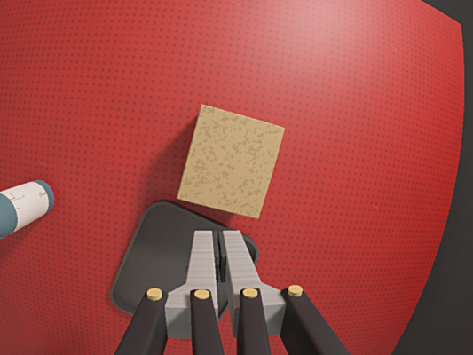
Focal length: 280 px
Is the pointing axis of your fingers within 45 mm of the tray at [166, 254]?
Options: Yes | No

No

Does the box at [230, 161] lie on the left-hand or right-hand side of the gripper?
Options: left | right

right

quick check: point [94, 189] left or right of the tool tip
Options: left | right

left

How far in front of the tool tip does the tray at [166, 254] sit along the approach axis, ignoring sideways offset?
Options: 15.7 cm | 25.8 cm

15.7 cm

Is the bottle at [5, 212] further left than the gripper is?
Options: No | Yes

Yes

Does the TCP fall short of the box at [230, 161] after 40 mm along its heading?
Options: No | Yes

Yes

